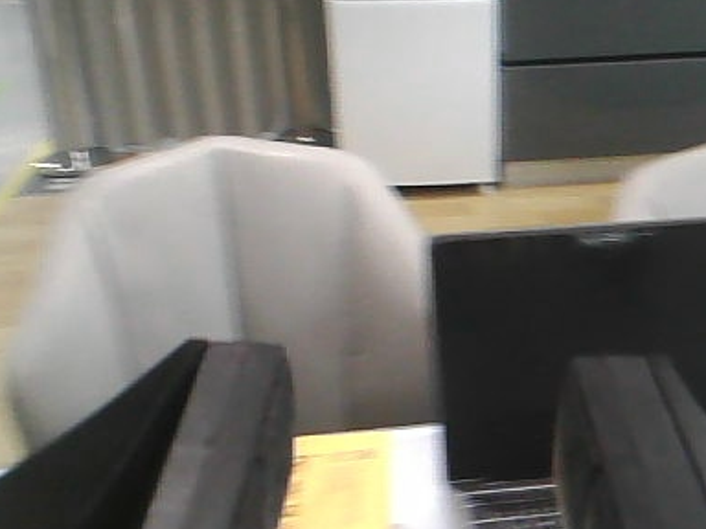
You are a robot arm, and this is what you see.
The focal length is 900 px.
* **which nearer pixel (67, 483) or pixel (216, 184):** pixel (67, 483)
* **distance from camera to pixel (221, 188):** 42 inches
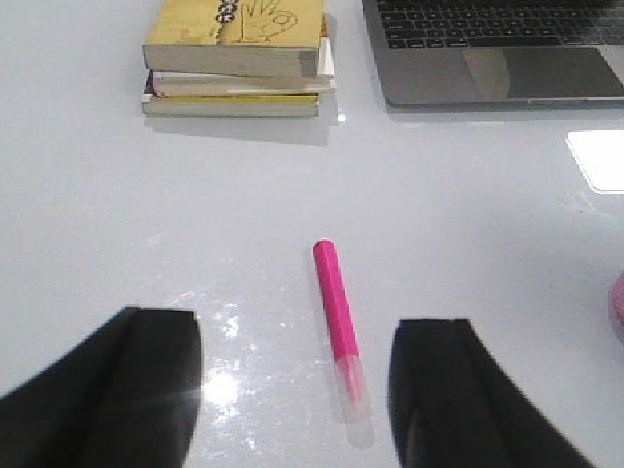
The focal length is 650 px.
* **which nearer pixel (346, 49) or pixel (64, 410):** pixel (64, 410)
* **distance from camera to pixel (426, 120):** 23 inches
